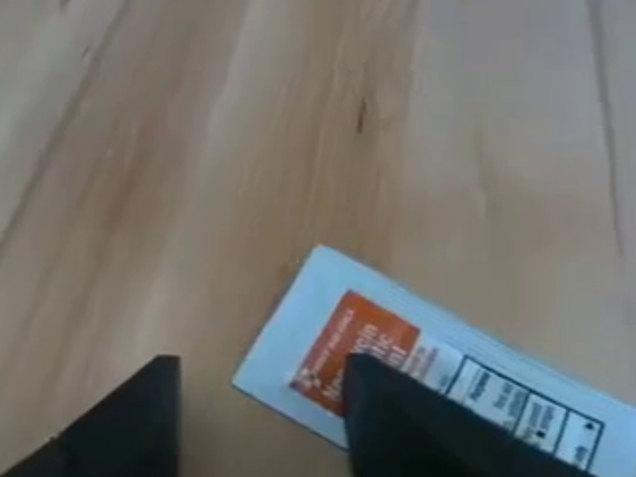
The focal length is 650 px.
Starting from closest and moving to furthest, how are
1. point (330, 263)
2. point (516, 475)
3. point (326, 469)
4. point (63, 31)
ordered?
1. point (516, 475)
2. point (326, 469)
3. point (330, 263)
4. point (63, 31)

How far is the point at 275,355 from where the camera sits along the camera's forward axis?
10.0cm

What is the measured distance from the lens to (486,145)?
134 mm

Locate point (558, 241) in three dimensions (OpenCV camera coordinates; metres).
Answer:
(0.041, 0.001, 0.123)

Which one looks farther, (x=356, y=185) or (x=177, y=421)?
(x=356, y=185)

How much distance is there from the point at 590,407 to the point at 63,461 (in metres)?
0.08

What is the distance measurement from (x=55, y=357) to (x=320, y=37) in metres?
0.09

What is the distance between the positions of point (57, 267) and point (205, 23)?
6.7cm

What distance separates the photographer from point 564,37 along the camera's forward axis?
15.4cm

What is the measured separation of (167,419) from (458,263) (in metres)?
0.06

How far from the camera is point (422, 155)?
0.13m

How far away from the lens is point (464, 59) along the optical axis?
148 millimetres

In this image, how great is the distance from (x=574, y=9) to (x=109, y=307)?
0.12m

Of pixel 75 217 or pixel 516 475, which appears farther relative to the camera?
pixel 75 217

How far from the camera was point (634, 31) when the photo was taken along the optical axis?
15.8 cm

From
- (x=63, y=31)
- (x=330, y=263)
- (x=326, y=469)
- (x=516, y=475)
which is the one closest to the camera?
(x=516, y=475)

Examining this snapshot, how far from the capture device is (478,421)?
0.272 feet

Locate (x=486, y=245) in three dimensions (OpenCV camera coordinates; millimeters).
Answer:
(29, 1, 121)

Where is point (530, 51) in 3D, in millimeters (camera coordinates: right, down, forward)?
(44, -40, 151)

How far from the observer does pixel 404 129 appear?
0.14m

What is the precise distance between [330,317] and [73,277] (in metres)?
0.04

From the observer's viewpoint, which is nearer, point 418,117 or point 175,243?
point 175,243

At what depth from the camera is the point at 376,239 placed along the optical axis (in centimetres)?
11.8
